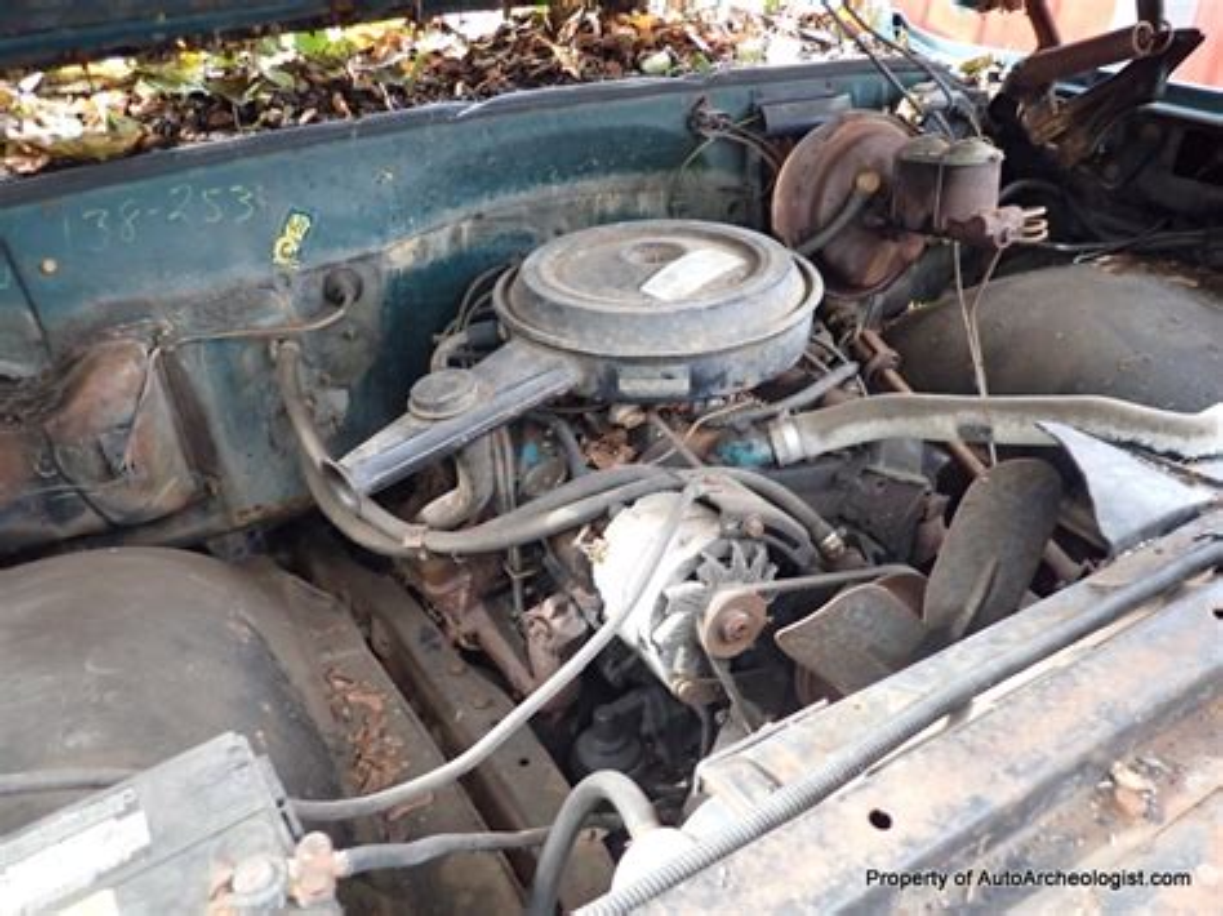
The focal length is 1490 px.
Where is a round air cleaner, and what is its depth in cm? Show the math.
Location: (610, 334)
Edges: (336, 468), (806, 261)
Size in the image = √((806 − 336)² + (468 − 261)²) = 514 px
Actual size ≈ 56.2 cm
Depth = focal length × actual size / size in the image = 1490 × 56.2 / 514 = 162.9 cm
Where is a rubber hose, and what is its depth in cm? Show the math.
Location: (514, 522)
Edges: (303, 470), (839, 537)
Size in the image = √((839 − 303)² + (537 − 470)²) = 540 px
Actual size ≈ 57.7 cm
Depth = focal length × actual size / size in the image = 1490 × 57.7 / 540 = 159.2 cm
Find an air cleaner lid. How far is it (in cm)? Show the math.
Location: (659, 290)
Edges: (496, 295), (821, 285)
Size in the image = √((821 − 496)² + (295 − 285)²) = 325 px
Actual size ≈ 36.8 cm
Depth = focal length × actual size / size in the image = 1490 × 36.8 / 325 = 168.7 cm
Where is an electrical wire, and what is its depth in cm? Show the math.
Location: (517, 710)
Edges: (305, 819), (703, 488)
Size in the image = √((703 − 305)² + (819 − 488)²) = 518 px
Actual size ≈ 45.3 cm
Depth = focal length × actual size / size in the image = 1490 × 45.3 / 518 = 130.3 cm
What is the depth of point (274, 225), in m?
1.735
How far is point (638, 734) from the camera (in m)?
1.700
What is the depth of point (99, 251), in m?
1.653
